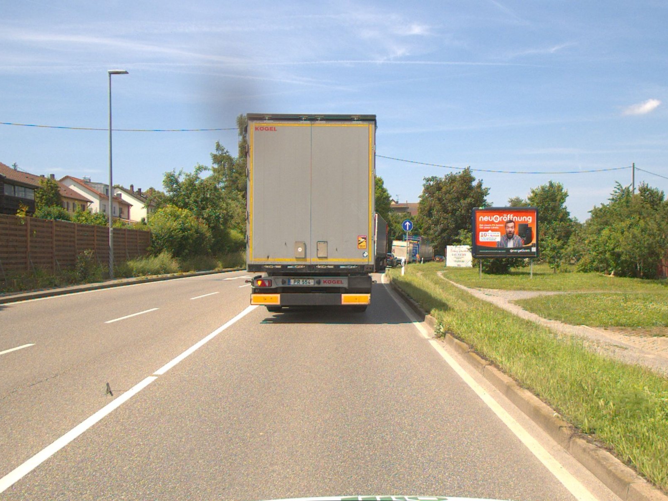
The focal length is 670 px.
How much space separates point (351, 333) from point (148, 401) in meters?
5.52

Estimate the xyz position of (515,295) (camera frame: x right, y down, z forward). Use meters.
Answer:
(7.76, 1.83, 28.54)

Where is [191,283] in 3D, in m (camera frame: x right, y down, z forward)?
(-5.71, 1.25, 27.32)

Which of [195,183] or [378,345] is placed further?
[195,183]

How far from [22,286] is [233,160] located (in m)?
49.3

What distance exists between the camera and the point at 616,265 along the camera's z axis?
1567 inches

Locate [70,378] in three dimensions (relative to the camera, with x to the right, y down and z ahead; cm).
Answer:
(-305, 141, 795)

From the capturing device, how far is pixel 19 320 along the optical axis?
13760 mm

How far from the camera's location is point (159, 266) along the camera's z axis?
104 ft

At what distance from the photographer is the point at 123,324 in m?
13.2

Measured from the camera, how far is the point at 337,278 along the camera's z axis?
16.6 metres

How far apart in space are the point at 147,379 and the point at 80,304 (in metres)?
10.6

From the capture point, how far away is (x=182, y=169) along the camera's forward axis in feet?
144

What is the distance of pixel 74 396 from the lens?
691 cm

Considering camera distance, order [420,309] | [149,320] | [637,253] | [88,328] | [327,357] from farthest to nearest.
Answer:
1. [637,253]
2. [420,309]
3. [149,320]
4. [88,328]
5. [327,357]

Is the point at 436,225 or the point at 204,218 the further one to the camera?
the point at 436,225

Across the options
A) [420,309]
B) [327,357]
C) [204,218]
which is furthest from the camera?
[204,218]

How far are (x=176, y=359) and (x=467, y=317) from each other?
16.3 feet

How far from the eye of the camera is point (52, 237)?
23.2 m

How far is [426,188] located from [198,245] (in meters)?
36.9

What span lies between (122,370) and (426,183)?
64697 millimetres

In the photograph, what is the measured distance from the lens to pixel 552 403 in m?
6.02

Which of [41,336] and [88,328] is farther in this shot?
[88,328]
